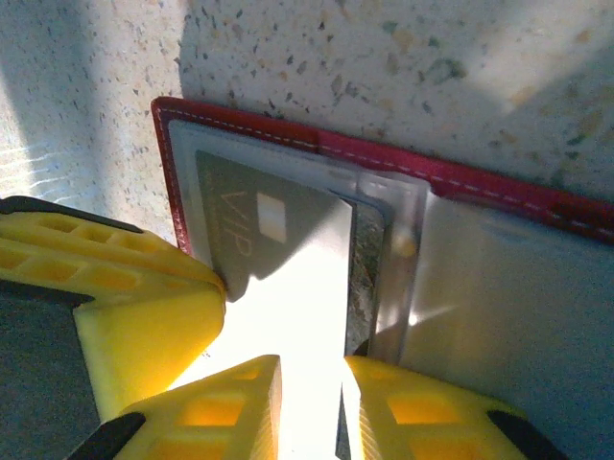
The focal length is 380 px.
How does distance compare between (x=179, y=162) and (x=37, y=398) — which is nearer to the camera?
(x=37, y=398)

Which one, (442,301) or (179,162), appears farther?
(179,162)

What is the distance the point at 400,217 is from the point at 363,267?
0.049 ft

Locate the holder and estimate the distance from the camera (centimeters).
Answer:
(384, 158), 6.5 centimeters

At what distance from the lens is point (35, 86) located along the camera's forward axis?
0.195 m

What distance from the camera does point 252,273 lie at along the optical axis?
0.339 feet

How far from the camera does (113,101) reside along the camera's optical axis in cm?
13.7

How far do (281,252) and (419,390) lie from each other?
0.140 ft

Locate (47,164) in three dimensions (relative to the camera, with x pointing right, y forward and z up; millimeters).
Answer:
(-170, 242, 45)

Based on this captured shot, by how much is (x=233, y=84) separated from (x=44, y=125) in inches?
7.09

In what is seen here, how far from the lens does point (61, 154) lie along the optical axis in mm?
210

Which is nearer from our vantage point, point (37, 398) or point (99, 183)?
point (37, 398)

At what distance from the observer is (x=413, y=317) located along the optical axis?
7.2 centimetres

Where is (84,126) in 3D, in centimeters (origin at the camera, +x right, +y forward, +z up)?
(-10.0, 16.7, 4.9)

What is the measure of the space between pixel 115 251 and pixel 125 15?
2.74 inches

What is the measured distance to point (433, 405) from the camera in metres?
0.070

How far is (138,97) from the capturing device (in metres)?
0.123

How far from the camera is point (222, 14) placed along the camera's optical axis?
8.3cm
